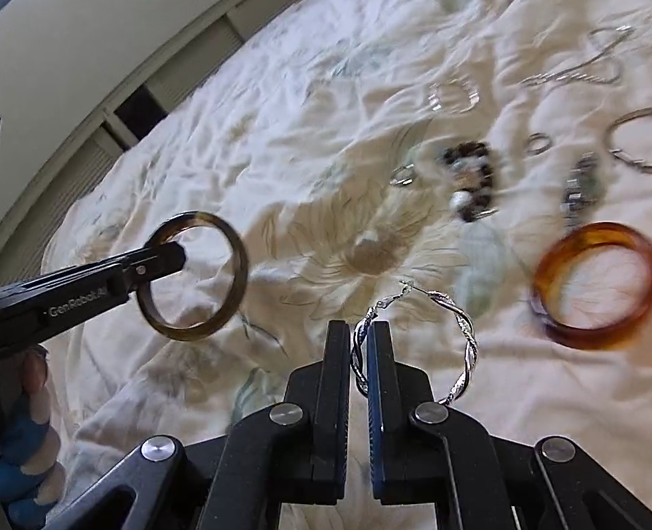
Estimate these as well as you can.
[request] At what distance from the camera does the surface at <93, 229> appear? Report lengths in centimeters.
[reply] roughly 55.5 cm
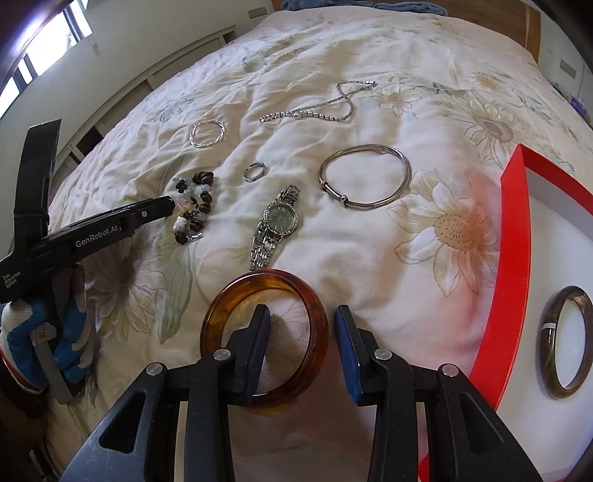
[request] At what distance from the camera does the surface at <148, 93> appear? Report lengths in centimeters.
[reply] roughly 95.0 cm
